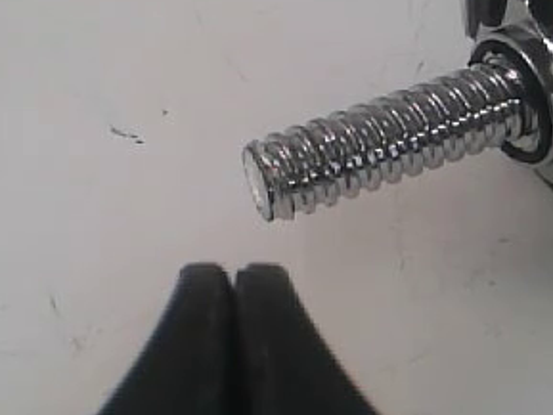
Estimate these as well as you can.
[request] Is the point at x=456, y=194 nearer the camera than the point at x=387, y=121 is?
(A) No (B) Yes
[reply] A
[request] Estimate the camera's range to the point at x=224, y=121.
(A) 31.4cm (B) 60.3cm
[reply] A
[request] How far does the point at x=236, y=303 lie from the point of view of this shot?
(A) 20.7cm (B) 40.5cm (C) 10.5cm
[reply] C
